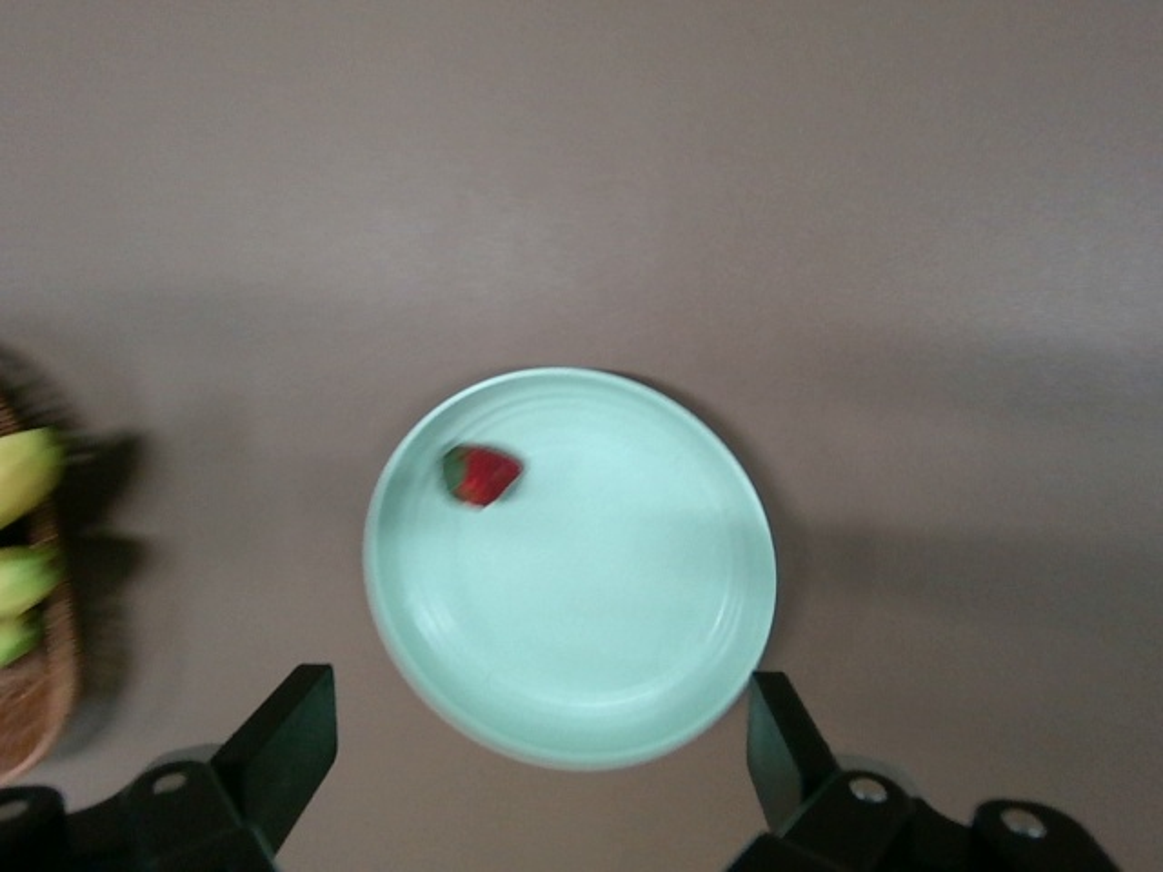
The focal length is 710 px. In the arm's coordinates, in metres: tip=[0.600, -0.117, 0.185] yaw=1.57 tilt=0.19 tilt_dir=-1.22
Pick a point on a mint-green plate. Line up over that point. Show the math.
Mint-green plate: pixel (578, 618)
Spot straight below the gripper: (632, 513)
Offset right in the image: about -0.029 m
Offset up in the image: about -0.056 m
Image right, in the arm's axes = (cos(yaw), sin(yaw)) = (cos(1.57), sin(1.57)) = (0.001, 1.000)
Image up, in the arm's axes = (-sin(yaw), cos(yaw)) = (-1.000, 0.001)
Move = offset right * image right + offset up * image up = -0.029 * (0.001, 1.000) + (-0.056) * (-1.000, 0.001) = (0.056, -0.029) m
New position = tip + move = (0.600, -0.117) + (0.056, -0.029) = (0.656, -0.146) m
Distance to move = sqrt(0.056^2 + (-0.029)^2) = 0.063 m
Lined up before the move (within 0.02 m)? 0.063 >= 0.02, so no
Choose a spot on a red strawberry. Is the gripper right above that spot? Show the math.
Red strawberry: pixel (478, 473)
Spot straight below the gripper: (632, 513)
Offset right in the image: about -0.070 m
Offset up in the image: about 0.024 m
Image right, in the arm's axes = (cos(yaw), sin(yaw)) = (cos(1.57), sin(1.57)) = (0.001, 1.000)
Image up, in the arm's axes = (-sin(yaw), cos(yaw)) = (-1.000, 0.001)
Move = offset right * image right + offset up * image up = -0.070 * (0.001, 1.000) + 0.024 * (-1.000, 0.001) = (-0.024, -0.070) m
New position = tip + move = (0.600, -0.117) + (-0.024, -0.070) = (0.576, -0.187) m
Distance to move = sqrt((-0.024)^2 + (-0.070)^2) = 0.074 m
Lined up (within 0.02 m)? 0.074 >= 0.02, so no
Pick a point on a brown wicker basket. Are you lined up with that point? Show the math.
Brown wicker basket: pixel (39, 685)
Spot straight below the gripper: (632, 513)
Offset right in the image: about -0.369 m
Offset up in the image: about -0.119 m
Image right, in the arm's axes = (cos(yaw), sin(yaw)) = (cos(1.57), sin(1.57)) = (0.001, 1.000)
Image up, in the arm's axes = (-sin(yaw), cos(yaw)) = (-1.000, 0.001)
Move = offset right * image right + offset up * image up = -0.369 * (0.001, 1.000) + (-0.119) * (-1.000, 0.001) = (0.119, -0.369) m
New position = tip + move = (0.600, -0.117) + (0.119, -0.369) = (0.719, -0.486) m
Distance to move = sqrt(0.119^2 + (-0.369)^2) = 0.388 m
Lined up (within 0.02 m)? 0.388 >= 0.02, so no
